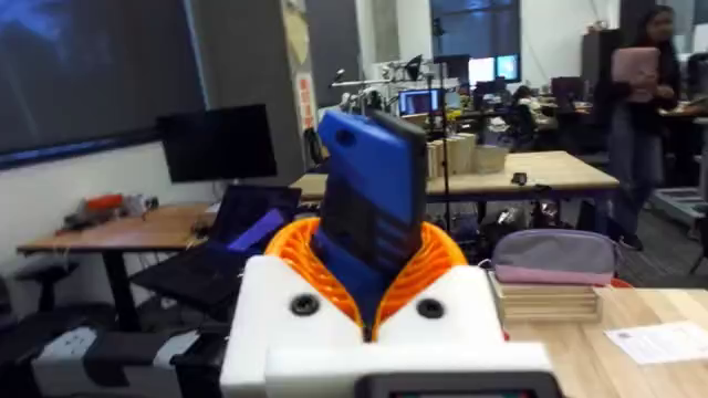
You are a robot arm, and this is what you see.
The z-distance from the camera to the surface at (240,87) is 3.17m.
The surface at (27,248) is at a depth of 1.81m.
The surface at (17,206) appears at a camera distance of 1.82m.
